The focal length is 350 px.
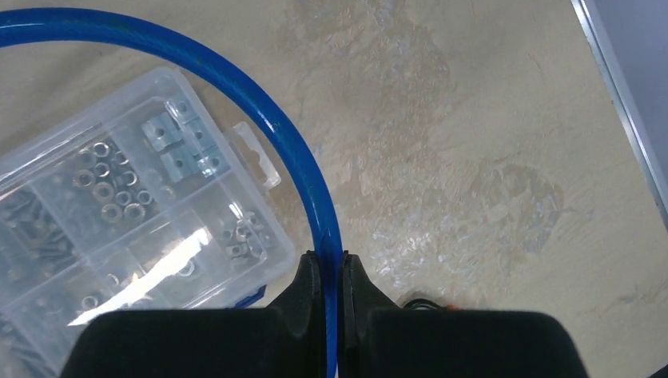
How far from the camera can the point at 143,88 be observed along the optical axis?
189 mm

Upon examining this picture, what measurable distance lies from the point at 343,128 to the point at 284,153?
0.115 m

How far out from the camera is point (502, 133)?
258mm

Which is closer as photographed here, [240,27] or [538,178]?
[240,27]

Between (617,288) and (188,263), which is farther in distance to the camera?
(617,288)

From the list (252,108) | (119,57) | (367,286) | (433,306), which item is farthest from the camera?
(433,306)

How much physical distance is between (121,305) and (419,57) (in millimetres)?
249

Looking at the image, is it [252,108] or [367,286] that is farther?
[252,108]

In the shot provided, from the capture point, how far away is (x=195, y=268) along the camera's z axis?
202 mm

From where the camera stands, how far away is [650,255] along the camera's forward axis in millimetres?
284

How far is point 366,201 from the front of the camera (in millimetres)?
252

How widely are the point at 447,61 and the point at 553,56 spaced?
0.084m

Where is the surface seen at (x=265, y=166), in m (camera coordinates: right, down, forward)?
(-0.047, -0.015, 0.239)

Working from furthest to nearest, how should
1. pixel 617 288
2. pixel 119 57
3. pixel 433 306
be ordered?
pixel 617 288, pixel 433 306, pixel 119 57

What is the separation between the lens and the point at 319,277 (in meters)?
0.108

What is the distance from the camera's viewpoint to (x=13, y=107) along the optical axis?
21.9 cm

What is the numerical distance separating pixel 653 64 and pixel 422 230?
8.79 inches

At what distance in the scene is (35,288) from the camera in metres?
0.194

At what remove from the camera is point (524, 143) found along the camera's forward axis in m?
0.261

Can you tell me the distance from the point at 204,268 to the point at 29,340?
106 mm

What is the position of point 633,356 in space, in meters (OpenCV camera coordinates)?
(0.261, 0.146, 0.294)

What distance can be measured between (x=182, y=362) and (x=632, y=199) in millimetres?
356

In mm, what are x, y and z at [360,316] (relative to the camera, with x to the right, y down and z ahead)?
(6, 28, 77)
